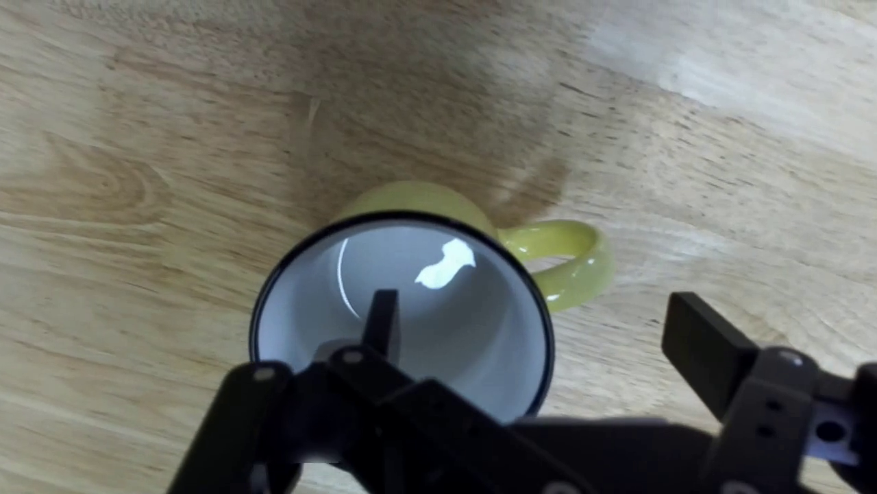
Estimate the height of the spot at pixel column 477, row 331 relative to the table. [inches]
1.1 inches
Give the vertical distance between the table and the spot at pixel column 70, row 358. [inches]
0.0 inches
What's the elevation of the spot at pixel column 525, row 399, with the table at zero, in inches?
3.3 inches
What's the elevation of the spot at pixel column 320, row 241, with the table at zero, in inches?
3.5 inches
